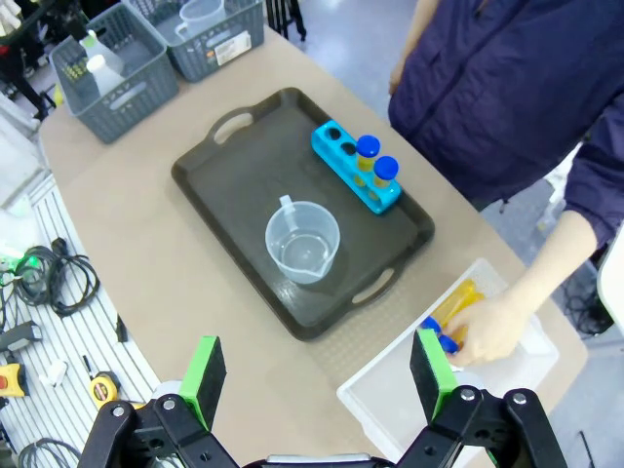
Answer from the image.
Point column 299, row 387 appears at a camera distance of 0.502 m.
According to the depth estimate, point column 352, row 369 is 0.509 m from the camera.
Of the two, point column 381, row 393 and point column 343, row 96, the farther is point column 343, row 96.
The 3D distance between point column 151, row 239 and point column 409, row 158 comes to 0.484 m.
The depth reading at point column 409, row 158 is 0.615 m.
